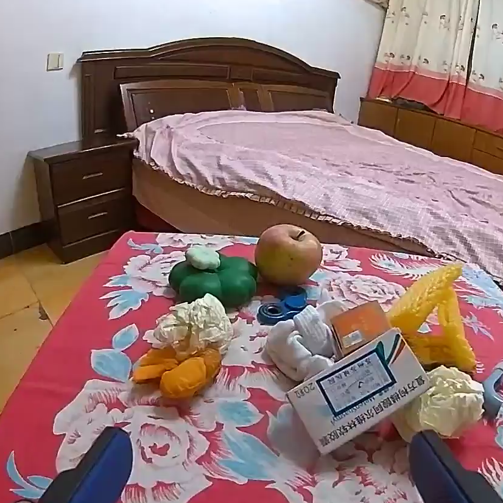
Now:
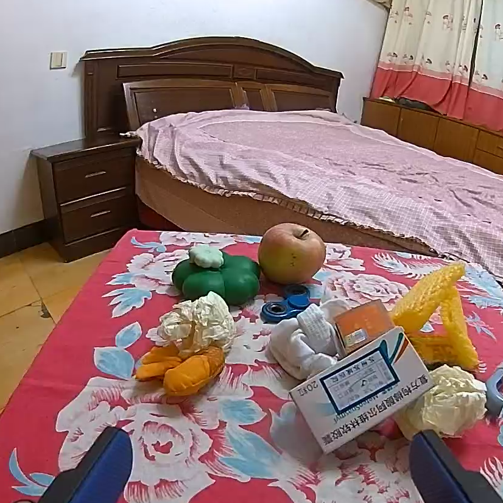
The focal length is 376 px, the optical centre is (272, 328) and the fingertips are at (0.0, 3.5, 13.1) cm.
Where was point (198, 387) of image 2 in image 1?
[195, 389]
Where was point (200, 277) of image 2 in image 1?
[197, 279]
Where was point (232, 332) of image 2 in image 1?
[229, 333]
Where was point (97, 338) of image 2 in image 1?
[94, 341]
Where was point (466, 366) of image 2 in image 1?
[464, 366]
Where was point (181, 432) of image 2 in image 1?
[178, 434]
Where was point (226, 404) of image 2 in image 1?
[224, 406]
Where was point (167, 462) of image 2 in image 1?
[164, 464]
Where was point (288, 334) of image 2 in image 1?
[285, 336]
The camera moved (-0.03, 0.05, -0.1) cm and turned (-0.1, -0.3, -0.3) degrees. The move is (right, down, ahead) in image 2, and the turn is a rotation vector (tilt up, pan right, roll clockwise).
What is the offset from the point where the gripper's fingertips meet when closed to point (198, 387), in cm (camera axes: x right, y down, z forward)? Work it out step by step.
Match in image 1: (195, 389)
Lens distortion: small
Without the rotation = (195, 389) rotated by (0.1, 0.3, 0.3) degrees = (197, 388)
Shift in x = 197 - 198 = -1 px, too small to triangulate
Estimated depth ≈ 26.6 cm
Right of the camera ≈ -5.4 cm
Down from the camera ≈ 4.2 cm
Offset = (right, down, depth) - fingertips = (-5.4, 4.2, 26.6) - (0.0, 3.5, 13.1) = (-5.4, 0.7, 13.5) cm
Would the fingertips close on that exact spot? no
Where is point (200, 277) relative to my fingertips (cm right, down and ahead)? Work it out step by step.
Match in image 1: (197, 279)
Lens distortion: small
Without the rotation = (197, 279) rotated by (0.1, 0.3, 0.3) degrees = (199, 278)
Shift in x = 199 - 200 = -1 px, too small to triangulate
Estimated depth ≈ 37.0 cm
Right of the camera = (x - centre x) * depth / focal length = (200 - 272) * 37.0 / 376 = -7.1 cm
Down from the camera = (y - centre y) * depth / focal length = (277 - 328) * 37.0 / 376 = -5.0 cm
Offset = (right, down, depth) - fingertips = (-7.1, -5.0, 37.0) - (0.0, 3.5, 13.1) = (-7.1, -8.5, 23.9) cm
Would the fingertips close on that exact spot? no
